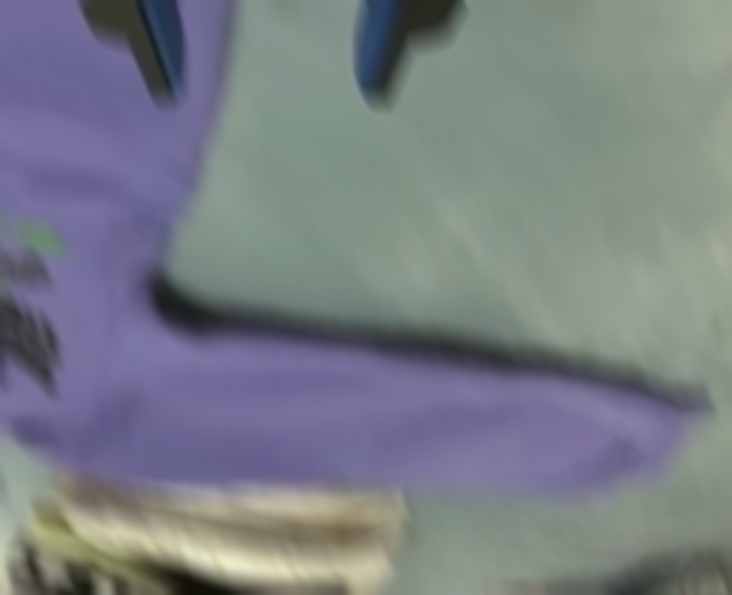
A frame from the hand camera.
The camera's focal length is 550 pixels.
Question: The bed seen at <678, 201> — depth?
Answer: 24.8 cm

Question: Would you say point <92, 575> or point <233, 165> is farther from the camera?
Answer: point <92, 575>

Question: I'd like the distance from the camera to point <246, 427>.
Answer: 36.1 cm

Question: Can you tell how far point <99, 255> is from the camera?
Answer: 26.8 cm

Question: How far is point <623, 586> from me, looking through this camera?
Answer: 60.1 cm

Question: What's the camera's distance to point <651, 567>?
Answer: 60.1 cm

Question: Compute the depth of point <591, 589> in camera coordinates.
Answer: 60.9 cm

